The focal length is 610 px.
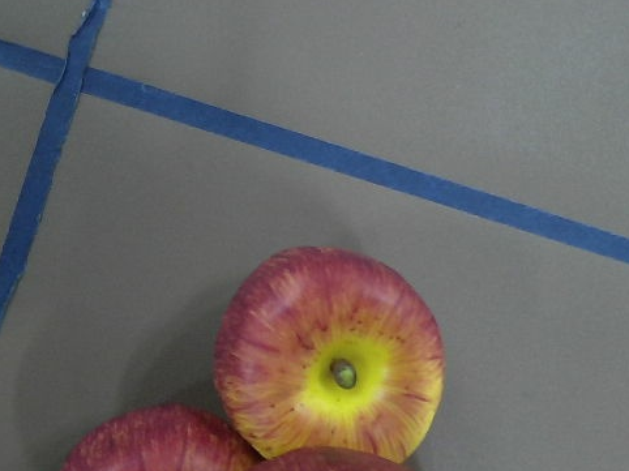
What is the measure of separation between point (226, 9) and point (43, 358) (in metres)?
0.141

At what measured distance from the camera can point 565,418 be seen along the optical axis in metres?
0.239

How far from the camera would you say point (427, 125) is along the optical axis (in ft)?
0.763

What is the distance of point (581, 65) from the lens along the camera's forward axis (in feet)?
0.795

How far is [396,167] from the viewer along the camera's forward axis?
23.0cm

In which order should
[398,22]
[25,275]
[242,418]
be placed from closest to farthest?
1. [242,418]
2. [25,275]
3. [398,22]

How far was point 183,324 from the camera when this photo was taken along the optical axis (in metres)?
0.218

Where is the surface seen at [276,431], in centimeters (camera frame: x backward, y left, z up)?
(-16.4, 1.0, -5.3)

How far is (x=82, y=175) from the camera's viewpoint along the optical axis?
0.214 m

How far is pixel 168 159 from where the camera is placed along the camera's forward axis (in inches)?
8.59

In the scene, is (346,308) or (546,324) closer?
(346,308)

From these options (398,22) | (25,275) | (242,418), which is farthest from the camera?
(398,22)

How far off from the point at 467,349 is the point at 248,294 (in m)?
0.102

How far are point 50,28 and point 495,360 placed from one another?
0.671ft

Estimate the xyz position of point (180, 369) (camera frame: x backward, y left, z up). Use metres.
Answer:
(-0.217, 0.048, -0.048)

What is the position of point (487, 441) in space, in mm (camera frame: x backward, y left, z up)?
(-234, -66, -79)

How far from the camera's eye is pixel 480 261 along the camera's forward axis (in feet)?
0.770

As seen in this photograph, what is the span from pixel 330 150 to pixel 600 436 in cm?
15.3

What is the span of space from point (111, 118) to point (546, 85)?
0.543ft

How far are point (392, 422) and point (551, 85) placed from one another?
14.9 cm

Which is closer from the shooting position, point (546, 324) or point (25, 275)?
point (25, 275)

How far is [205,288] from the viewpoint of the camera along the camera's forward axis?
21.9 centimetres

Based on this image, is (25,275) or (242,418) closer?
(242,418)
